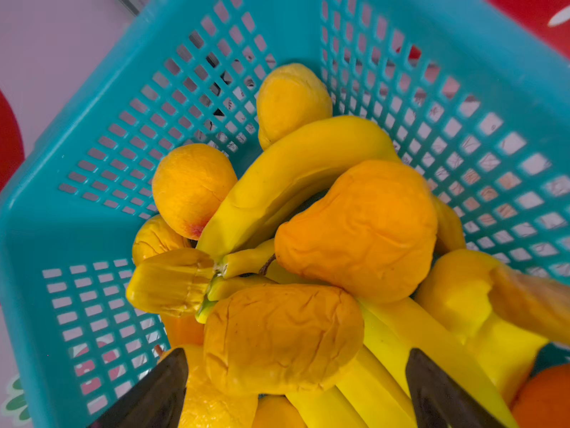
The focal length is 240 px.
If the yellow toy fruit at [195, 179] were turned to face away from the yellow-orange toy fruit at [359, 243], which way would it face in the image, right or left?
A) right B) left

B) left

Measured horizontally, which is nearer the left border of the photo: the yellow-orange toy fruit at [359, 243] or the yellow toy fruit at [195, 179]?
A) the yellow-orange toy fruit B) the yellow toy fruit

B) the yellow toy fruit

